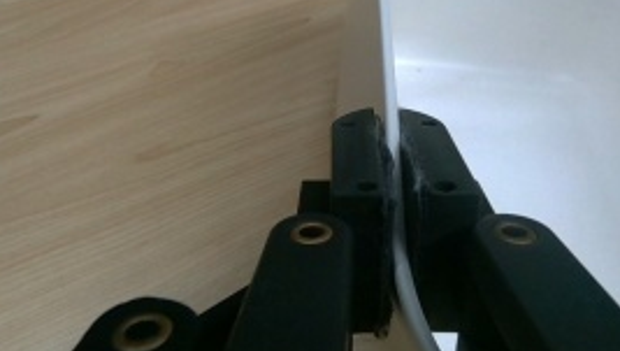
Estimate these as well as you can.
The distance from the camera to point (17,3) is 12.9 inches.
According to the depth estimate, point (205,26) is 12.8 inches from the camera.
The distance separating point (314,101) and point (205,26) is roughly 3.7 inches.
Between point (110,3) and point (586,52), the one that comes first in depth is point (586,52).
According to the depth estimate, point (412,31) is 11.3 inches from the camera.
